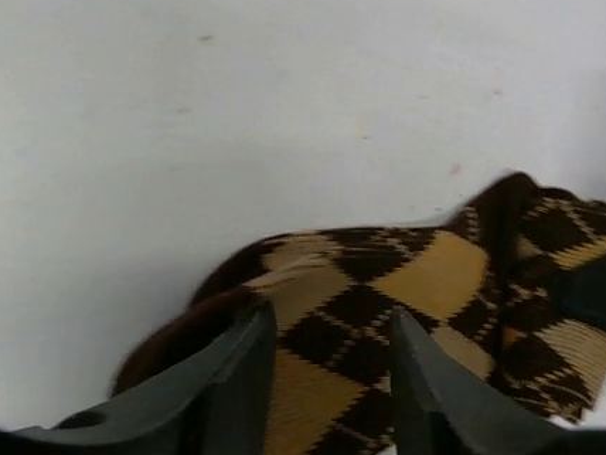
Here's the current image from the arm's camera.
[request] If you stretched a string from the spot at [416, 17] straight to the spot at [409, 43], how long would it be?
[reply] 1.1 cm.
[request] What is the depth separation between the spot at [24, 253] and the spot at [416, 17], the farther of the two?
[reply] 6.4 cm.
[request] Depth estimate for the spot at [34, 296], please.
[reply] 14.5 cm.
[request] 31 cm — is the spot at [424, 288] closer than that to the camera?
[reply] Yes.
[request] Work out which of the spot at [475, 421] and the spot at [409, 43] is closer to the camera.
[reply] The spot at [475, 421].
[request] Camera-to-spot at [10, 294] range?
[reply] 14.3 cm.
